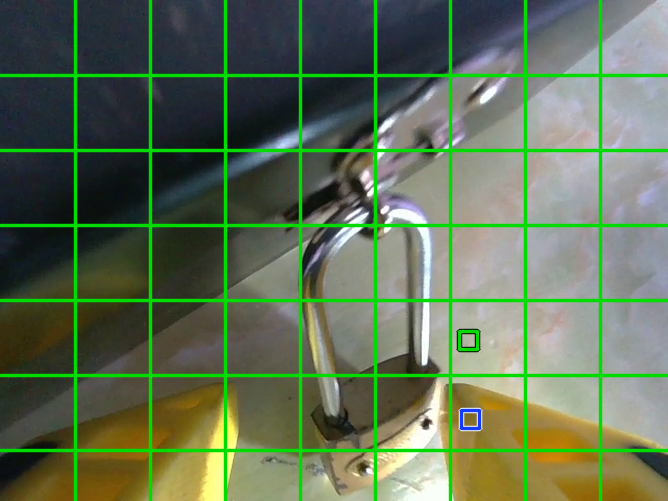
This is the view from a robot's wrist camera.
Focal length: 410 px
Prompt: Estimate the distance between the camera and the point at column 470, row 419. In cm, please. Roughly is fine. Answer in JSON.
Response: {"answer_cm": 8}

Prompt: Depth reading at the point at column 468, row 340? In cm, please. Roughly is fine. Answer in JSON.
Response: {"answer_cm": 12}

